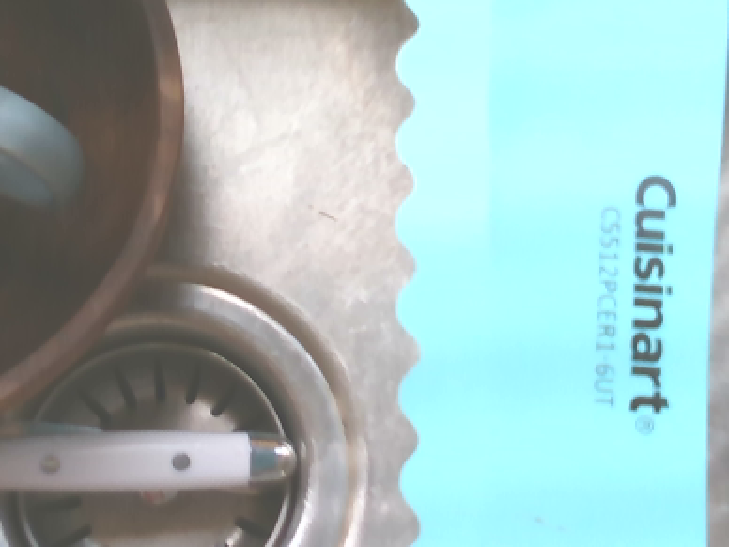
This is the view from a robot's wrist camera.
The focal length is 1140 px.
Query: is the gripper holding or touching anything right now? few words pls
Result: No gripper visible, can't tell
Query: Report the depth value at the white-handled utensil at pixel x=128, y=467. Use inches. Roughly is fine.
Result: About 12 inches.
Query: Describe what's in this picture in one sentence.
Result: A metal sink seen from above, with a white-handled utensil lying across the drain strainer, part of a brown bowl or pan at the left with a pale rounded object in it, and a light blue Cuisinart-branded item with a wavy edge on the right.
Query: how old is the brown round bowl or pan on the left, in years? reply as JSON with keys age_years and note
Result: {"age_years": null, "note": "can't tell its age from a photo"}
